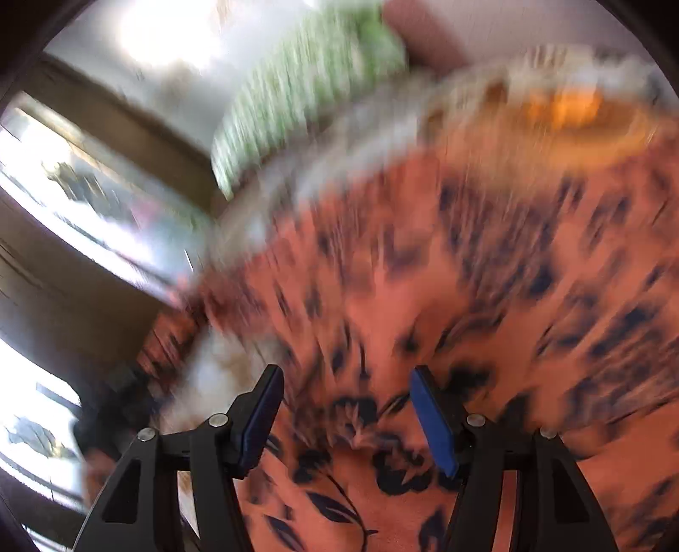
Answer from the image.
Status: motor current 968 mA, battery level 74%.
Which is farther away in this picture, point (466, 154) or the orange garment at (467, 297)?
Point (466, 154) is the more distant one.
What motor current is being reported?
The motor current is 968 mA.
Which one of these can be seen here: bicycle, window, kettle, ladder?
Window
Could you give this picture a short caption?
Gripper in front of orange floral clothing
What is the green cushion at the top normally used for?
resting or leaning on
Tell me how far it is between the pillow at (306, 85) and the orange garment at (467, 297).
408 millimeters or so.
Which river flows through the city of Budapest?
the Danube
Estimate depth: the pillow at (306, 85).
It's 310 millimeters away.
